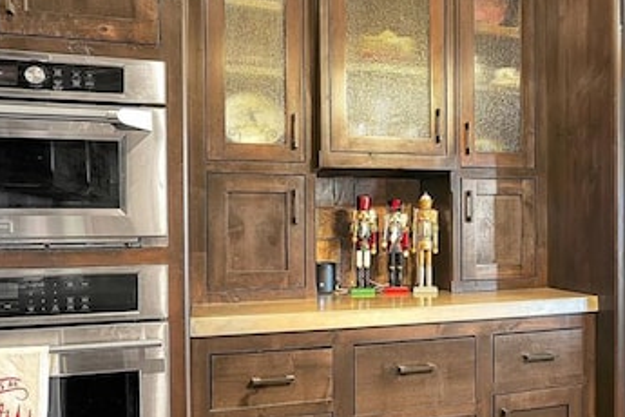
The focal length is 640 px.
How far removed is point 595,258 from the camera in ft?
7.43

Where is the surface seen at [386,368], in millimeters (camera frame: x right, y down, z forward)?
(241, 516, 2023)

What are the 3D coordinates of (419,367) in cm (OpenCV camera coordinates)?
(35, 52, 205)

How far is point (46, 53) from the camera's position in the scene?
1730mm

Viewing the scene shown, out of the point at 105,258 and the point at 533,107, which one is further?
the point at 533,107

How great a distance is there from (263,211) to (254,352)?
616mm

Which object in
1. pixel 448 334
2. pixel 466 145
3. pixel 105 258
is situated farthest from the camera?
pixel 466 145

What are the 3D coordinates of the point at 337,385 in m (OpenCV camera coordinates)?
(0.08, 0.55, 1.98)

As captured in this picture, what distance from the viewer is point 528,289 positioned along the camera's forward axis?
2.54 m

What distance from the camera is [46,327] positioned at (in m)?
1.70

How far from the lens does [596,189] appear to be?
2.26m

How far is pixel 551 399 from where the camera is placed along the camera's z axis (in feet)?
7.17

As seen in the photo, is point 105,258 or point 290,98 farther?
point 290,98

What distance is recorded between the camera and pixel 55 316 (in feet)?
5.59

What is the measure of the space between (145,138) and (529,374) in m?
1.48

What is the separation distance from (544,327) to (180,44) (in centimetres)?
151

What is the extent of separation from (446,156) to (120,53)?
48.9 inches

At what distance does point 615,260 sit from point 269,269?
1239mm

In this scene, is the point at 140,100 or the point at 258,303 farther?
the point at 258,303

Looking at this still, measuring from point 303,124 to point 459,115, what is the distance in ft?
2.03

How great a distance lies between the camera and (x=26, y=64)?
1.71 meters

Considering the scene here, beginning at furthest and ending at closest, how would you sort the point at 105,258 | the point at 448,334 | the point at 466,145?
the point at 466,145 > the point at 448,334 > the point at 105,258

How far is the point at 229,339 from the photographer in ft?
6.26
